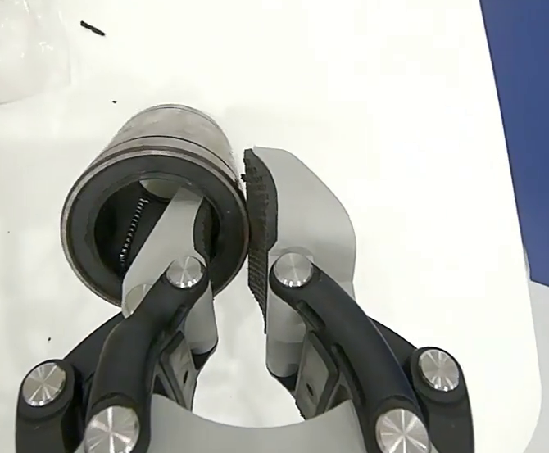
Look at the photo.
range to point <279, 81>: 18.1 centimetres.
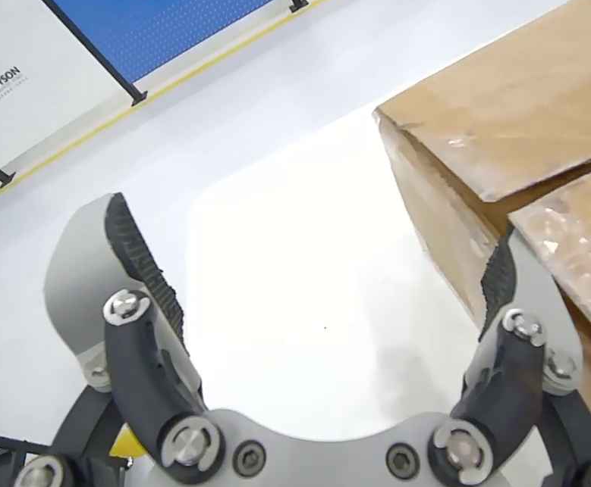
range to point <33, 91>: 264.4 centimetres.
